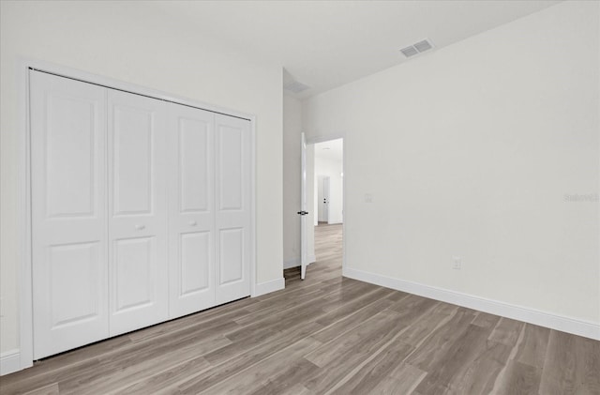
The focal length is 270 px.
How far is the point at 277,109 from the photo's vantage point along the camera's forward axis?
3621 millimetres

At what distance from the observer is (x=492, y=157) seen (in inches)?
113

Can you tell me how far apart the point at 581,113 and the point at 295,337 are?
128 inches

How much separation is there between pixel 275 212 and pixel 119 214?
5.78 ft

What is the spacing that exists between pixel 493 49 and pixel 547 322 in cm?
281

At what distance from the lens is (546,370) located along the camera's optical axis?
6.26 ft

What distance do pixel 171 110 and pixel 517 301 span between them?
400cm

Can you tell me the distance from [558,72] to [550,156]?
78 cm

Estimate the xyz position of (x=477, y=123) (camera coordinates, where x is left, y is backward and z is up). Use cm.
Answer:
(-198, -296, 83)

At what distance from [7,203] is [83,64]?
121cm

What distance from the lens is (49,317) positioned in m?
2.02

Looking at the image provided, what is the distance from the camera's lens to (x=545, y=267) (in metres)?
2.56

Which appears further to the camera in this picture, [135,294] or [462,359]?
[135,294]

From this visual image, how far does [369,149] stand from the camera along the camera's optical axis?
396 centimetres

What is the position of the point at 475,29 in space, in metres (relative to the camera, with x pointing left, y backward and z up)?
(-1.89, -2.85, 1.80)

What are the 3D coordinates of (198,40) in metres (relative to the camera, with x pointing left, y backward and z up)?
(1.09, -2.85, 1.68)

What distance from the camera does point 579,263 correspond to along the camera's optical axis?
2.39 meters

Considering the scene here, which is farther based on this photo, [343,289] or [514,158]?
[343,289]

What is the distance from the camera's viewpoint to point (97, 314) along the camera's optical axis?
222 centimetres

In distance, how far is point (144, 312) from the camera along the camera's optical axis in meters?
2.48

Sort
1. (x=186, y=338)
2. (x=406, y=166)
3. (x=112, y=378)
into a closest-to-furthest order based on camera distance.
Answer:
1. (x=112, y=378)
2. (x=186, y=338)
3. (x=406, y=166)

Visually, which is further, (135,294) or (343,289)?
(343,289)

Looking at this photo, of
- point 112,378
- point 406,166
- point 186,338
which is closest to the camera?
point 112,378
